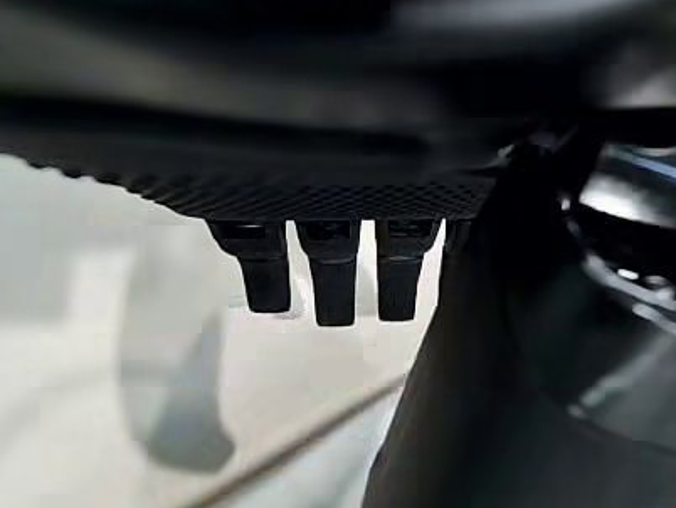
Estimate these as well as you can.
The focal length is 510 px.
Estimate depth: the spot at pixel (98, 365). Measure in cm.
20.3 cm

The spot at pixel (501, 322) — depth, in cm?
6.9 cm

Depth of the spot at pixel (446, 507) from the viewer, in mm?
77 mm

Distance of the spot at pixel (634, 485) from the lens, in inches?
2.4 in

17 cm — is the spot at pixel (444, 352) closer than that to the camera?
Yes

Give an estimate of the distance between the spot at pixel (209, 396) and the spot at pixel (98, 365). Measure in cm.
4.3 cm

